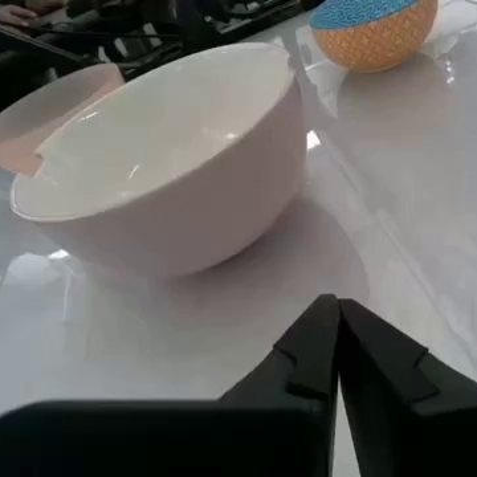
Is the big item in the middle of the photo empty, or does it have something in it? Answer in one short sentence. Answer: It looks empty.
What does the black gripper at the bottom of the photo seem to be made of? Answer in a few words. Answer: Probably plastic or rubber
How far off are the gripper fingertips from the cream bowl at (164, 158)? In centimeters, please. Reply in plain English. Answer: approx 27.4 cm
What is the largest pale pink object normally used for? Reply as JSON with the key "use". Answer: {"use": "holding or serving food"}
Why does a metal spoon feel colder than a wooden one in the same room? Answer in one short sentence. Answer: Metal conducts heat away from your hand faster than wood does.
